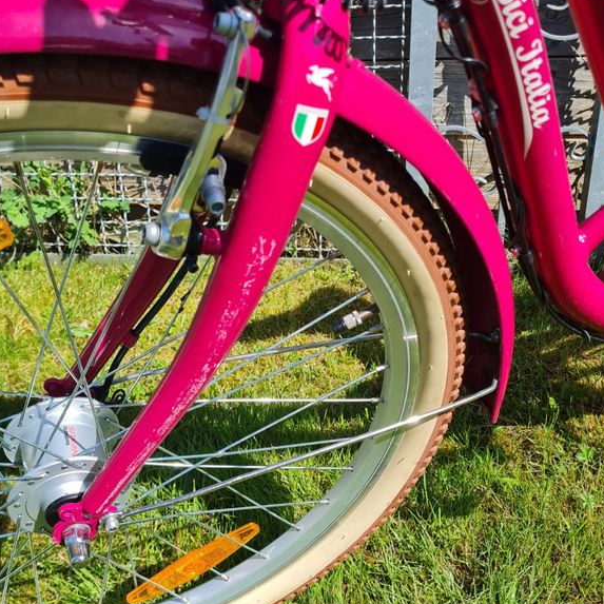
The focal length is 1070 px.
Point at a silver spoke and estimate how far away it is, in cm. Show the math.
Position in the image: (62, 315)
Opposite edges: (18, 163), (106, 456)
Size in the image = √((106 - 18)² + (456 - 163)²) = 306 px
Real size ≈ 24.3 cm
Depth = focal length · real size / size in the image = 1070 · 24.3 / 306 = 85.0 cm
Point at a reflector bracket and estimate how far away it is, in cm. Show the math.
Position in the image: (193, 564)
Opposite edges: (128, 602), (258, 526)
Size in the image = √((258 - 128)² + (602 - 526)²) = 151 px
Real size ≈ 12.7 cm
Depth = focal length · real size / size in the image = 1070 · 12.7 / 151 = 90.0 cm
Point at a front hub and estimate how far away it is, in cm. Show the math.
Position in the image: (57, 458)
Opposite edges: (19, 526), (88, 400)
Size in the image = √((88 - 19)² + (526 - 400)²) = 144 px
Real size ≈ 11.5 cm
Depth = focal length · real size / size in the image = 1070 · 11.5 / 144 = 85.5 cm
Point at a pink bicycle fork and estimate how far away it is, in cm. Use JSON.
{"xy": [238, 245], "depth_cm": 71.6}
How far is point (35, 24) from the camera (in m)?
0.656
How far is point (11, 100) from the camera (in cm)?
67.7
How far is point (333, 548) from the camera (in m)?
0.894
